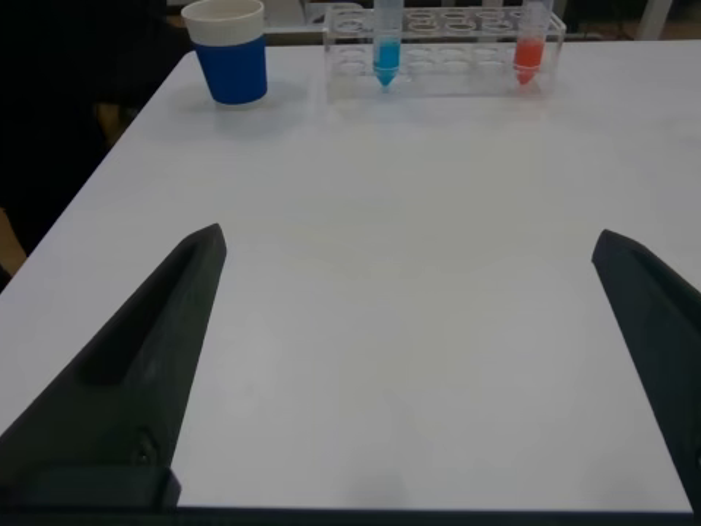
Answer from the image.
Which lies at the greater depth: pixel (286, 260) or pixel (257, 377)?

pixel (286, 260)

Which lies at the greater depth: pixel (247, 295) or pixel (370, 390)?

pixel (247, 295)

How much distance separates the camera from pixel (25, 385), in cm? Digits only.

26.6

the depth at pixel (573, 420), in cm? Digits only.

23.6

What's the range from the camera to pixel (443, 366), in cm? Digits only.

26.3

